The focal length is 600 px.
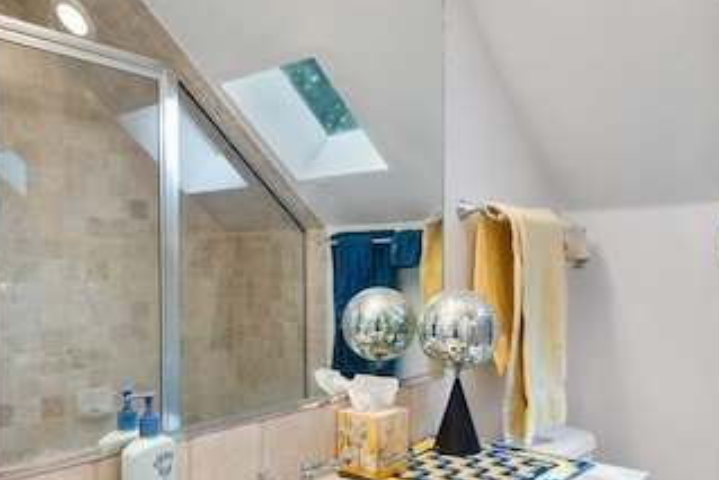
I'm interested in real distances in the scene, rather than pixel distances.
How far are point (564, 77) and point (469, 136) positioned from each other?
0.35m

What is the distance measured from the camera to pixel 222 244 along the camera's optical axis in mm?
1203

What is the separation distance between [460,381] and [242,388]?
0.60m

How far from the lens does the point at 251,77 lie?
1295 millimetres

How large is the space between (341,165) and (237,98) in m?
0.30

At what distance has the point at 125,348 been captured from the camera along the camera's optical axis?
3.38ft

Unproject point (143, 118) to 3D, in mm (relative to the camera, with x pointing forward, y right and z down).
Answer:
(1093, -367, -205)

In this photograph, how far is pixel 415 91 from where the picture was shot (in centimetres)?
160

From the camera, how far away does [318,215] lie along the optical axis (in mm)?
1385

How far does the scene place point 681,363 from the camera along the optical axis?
191 centimetres

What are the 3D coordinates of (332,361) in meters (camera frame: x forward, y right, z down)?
(1.36, -0.06, 0.28)

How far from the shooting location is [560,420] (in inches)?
66.6

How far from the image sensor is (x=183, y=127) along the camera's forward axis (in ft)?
3.78

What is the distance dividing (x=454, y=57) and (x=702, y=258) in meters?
1.03

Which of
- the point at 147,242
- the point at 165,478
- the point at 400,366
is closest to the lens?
the point at 165,478

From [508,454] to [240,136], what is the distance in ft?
3.09

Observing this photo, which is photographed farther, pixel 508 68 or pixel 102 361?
pixel 508 68

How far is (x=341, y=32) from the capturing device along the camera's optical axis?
4.87ft

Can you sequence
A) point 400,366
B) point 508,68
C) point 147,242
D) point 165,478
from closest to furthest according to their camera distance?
point 165,478 → point 147,242 → point 400,366 → point 508,68

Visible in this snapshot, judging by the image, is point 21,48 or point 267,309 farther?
point 267,309

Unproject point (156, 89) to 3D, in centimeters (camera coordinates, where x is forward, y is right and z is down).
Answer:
(111, -35, -26)

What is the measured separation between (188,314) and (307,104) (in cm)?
56

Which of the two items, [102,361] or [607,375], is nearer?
[102,361]
